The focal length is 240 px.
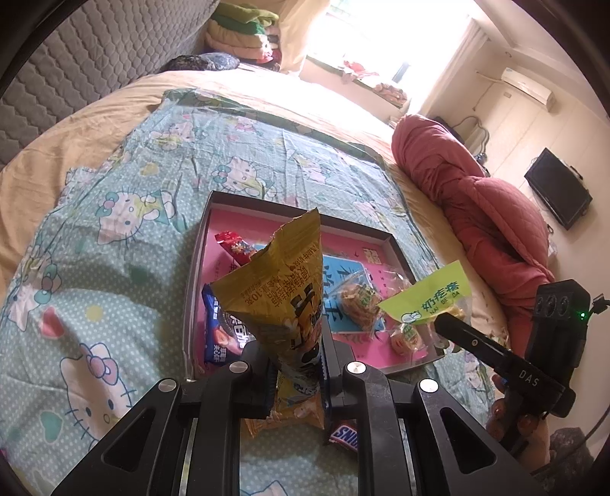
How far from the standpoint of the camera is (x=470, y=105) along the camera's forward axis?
2.02 metres

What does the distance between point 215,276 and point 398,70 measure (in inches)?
151.98

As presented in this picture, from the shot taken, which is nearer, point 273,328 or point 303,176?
point 273,328

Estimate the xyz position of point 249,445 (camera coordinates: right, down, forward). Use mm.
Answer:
(-40, 146, 143)

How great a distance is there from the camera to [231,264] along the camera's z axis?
0.814ft

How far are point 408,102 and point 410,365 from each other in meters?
3.24

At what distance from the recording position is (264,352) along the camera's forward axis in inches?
3.52

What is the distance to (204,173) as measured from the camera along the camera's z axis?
1.062 feet

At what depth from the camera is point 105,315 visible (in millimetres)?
152

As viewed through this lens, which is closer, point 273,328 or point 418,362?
point 273,328

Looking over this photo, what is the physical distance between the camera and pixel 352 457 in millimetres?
164

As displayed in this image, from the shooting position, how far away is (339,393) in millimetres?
71

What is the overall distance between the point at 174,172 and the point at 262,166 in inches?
6.38

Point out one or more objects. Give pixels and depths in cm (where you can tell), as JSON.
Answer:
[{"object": "quilt", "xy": [125, 274], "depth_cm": 18.3}, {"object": "bed", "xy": [266, 91], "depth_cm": 76.4}, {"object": "window", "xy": [386, 41]}]

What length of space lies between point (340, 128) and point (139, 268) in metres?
0.83

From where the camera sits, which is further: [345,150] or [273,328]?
[345,150]

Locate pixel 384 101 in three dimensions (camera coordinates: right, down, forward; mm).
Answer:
(1043, -1984, 2295)

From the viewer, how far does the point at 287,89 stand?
0.92m
